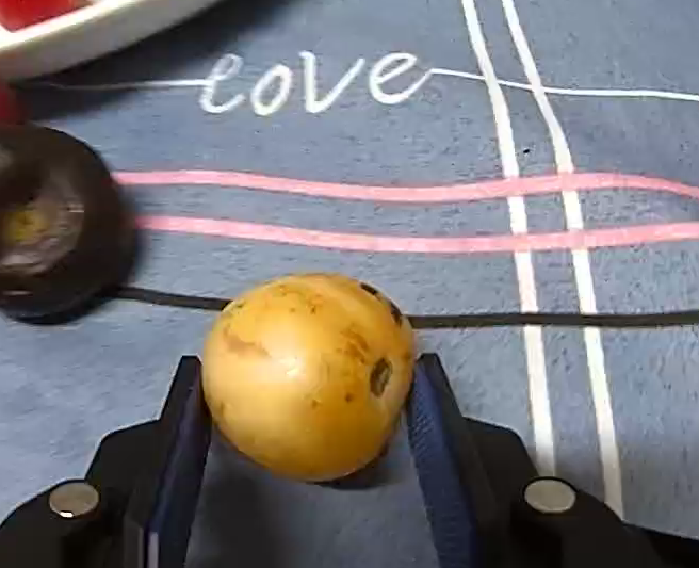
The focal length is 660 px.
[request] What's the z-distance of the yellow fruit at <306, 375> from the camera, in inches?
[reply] 4 inches
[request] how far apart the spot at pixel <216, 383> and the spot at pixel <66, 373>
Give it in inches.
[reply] 2 inches
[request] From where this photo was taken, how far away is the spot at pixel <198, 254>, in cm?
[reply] 16 centimeters
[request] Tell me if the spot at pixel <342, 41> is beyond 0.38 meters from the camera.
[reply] no
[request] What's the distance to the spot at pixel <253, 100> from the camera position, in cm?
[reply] 18 centimeters
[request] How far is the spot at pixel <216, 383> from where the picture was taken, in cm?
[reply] 11 centimeters
